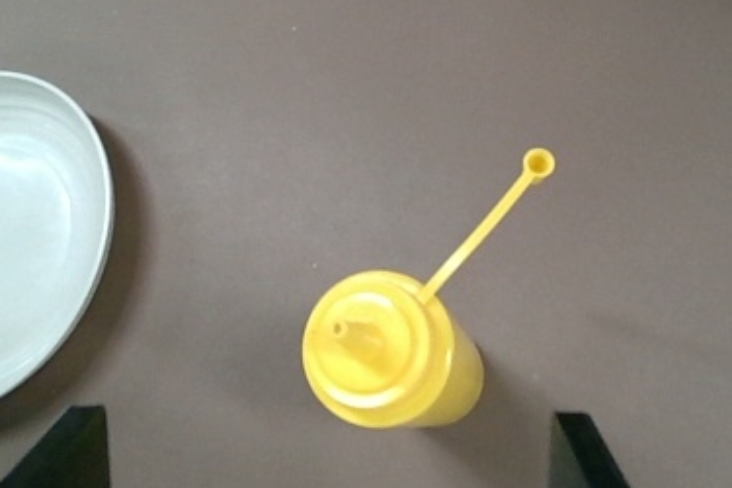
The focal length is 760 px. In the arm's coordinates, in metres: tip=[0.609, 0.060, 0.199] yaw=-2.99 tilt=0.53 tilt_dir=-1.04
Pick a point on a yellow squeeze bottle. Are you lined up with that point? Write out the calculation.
Yellow squeeze bottle: at (391, 360)
Going straight down, the gripper lands at: (402, 435)
Offset right in the image ≈ 0.002 m
Offset up in the image ≈ 0.020 m
Image right, in the arm's axes = (cos(yaw), sin(yaw)) = (cos(-2.99), sin(-2.99)) = (-0.989, -0.151)
Image up, in the arm's axes = (-sin(yaw), cos(yaw)) = (0.151, -0.989)
Move = offset right * image right + offset up * image up = 0.002 * (-0.989, -0.151) + 0.020 * (0.151, -0.989) = (0.001, -0.020) m
Target = tip + move = (0.609, 0.060) + (0.001, -0.020) = (0.610, 0.040) m
Distance to move = sqrt(0.001^2 + (-0.020)^2) = 0.02002 m
Lined up (within 0.02 m)? 0.02002 >= 0.02, so no
